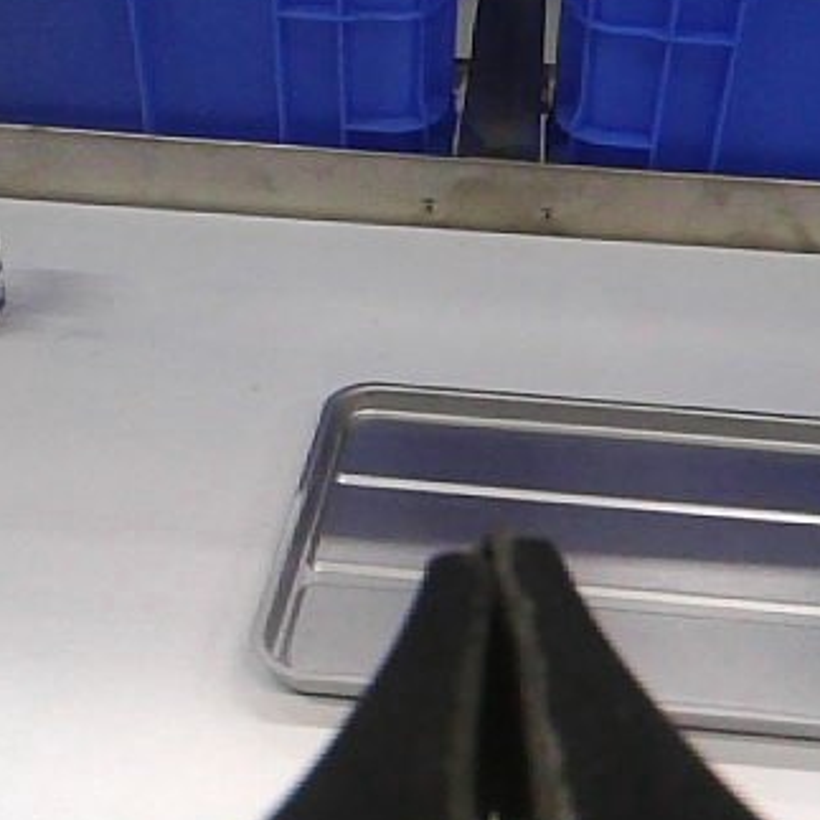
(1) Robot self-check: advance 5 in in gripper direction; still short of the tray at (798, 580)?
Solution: Yes.
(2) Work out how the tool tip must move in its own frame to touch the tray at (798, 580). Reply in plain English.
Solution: The hand-frame displacement from the fingertips to the tray at (798, 580) is 0.096 m right, 0.141 m down and 0.224 m forward.
